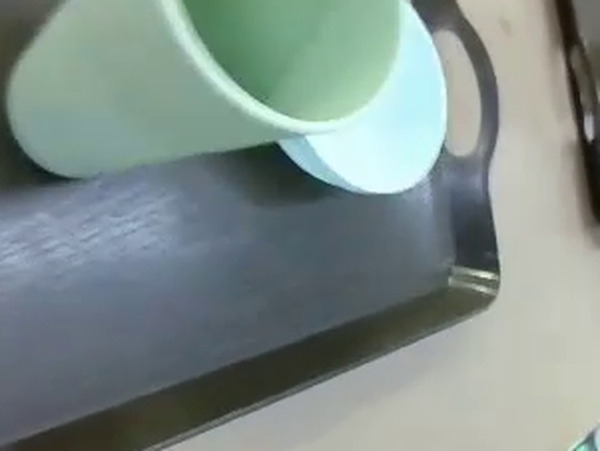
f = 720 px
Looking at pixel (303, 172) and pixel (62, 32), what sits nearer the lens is pixel (62, 32).
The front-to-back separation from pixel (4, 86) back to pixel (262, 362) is 6.9 centimeters.
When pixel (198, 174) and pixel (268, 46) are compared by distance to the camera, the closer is pixel (268, 46).
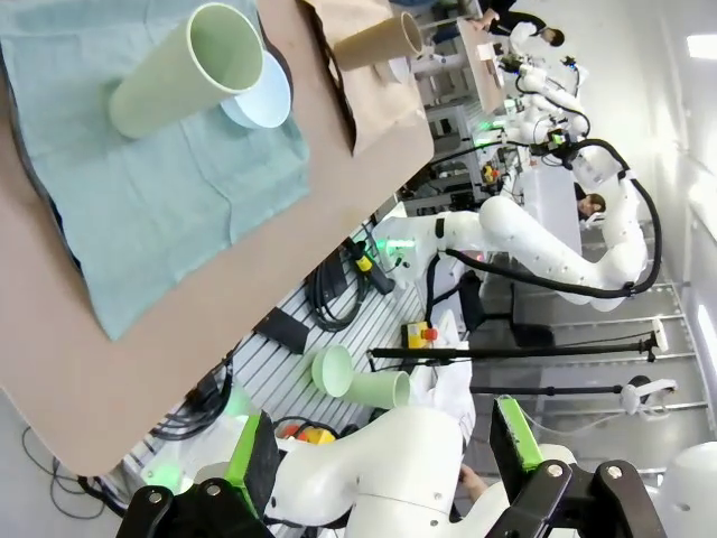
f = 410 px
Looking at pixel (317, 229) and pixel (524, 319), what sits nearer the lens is pixel (317, 229).
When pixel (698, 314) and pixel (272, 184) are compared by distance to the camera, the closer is pixel (272, 184).
